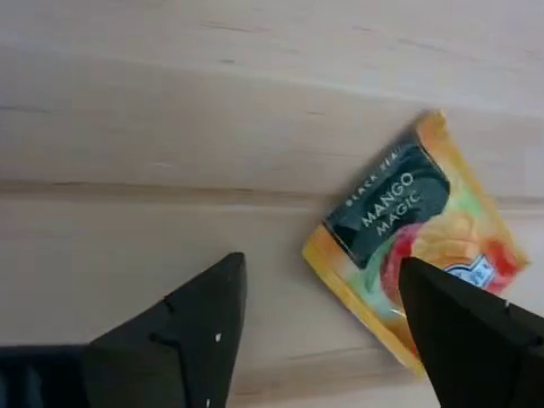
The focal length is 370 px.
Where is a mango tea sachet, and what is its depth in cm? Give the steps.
Location: (415, 231)
Endpoints: (350, 311), (480, 183)
Size in pixels = √((480 − 350)² + (311 − 183)²) = 182 px
Physical size ≈ 6.1 cm
Distance from the camera = focal length × physical size / size in pixels = 370 × 6.1 / 182 = 12.4 cm
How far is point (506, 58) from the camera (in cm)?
11.8
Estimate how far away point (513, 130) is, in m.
0.126
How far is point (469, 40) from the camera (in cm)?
11.2
